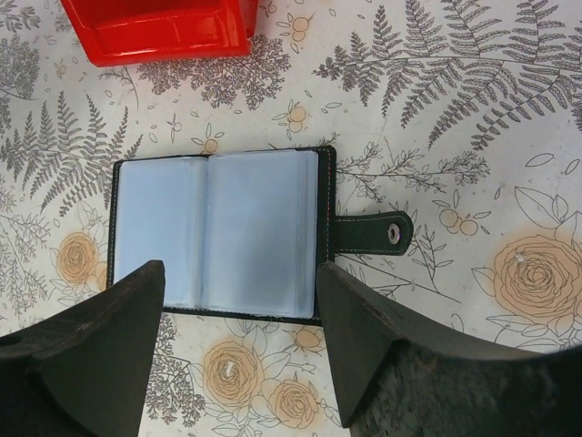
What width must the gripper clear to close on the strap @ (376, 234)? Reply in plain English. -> The true width of the strap @ (376, 234) is 21mm.
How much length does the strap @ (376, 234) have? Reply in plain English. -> Tip to tip, the strap @ (376, 234) measures about 42mm.
